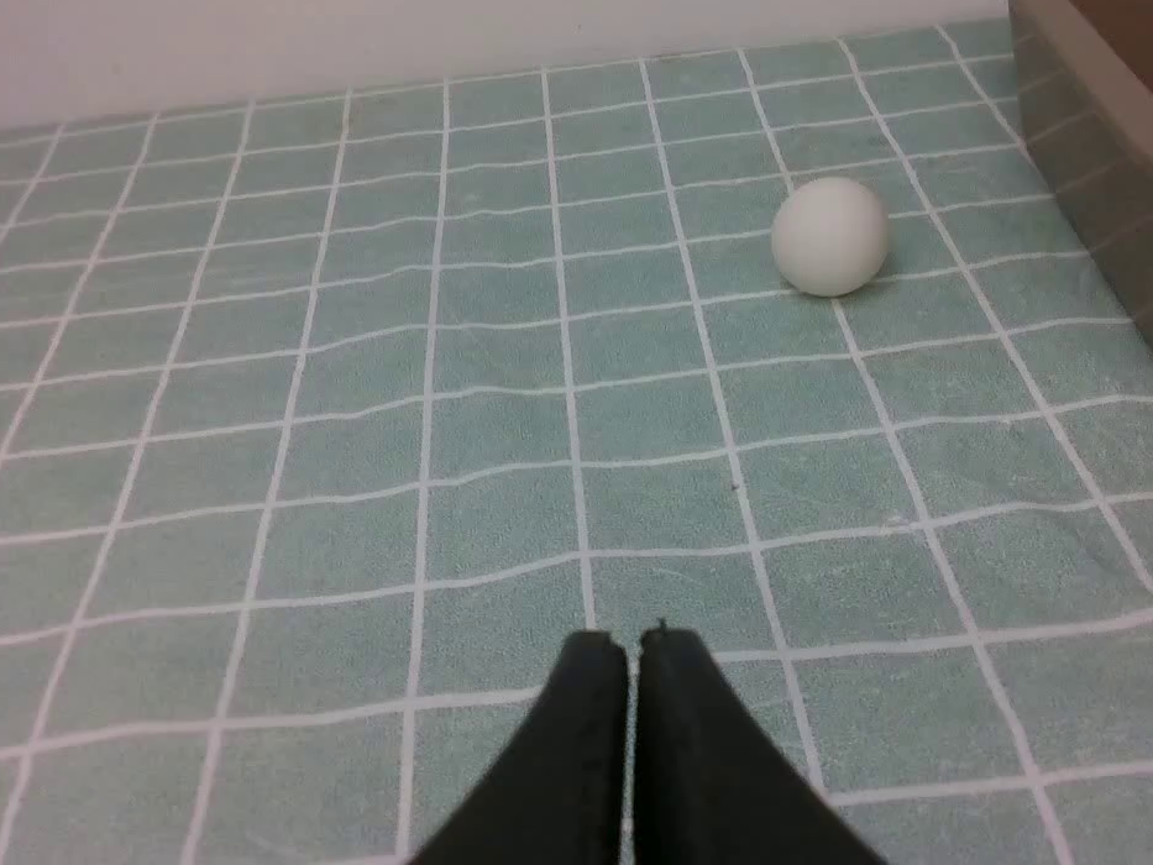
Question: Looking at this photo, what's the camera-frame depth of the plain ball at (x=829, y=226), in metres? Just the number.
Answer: 0.371

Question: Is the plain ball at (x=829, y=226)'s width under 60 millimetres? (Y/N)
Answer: Y

